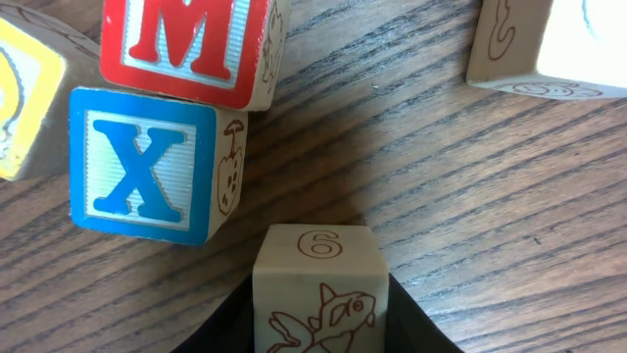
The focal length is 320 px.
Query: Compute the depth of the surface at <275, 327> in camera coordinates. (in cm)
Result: 7.3 cm
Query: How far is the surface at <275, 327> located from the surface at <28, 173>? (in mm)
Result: 64 mm
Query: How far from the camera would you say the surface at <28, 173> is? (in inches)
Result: 2.7 in
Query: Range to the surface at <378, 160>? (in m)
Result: 0.096 m
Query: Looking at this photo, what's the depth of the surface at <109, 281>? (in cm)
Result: 10.5 cm
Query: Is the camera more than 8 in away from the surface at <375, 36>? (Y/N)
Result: N
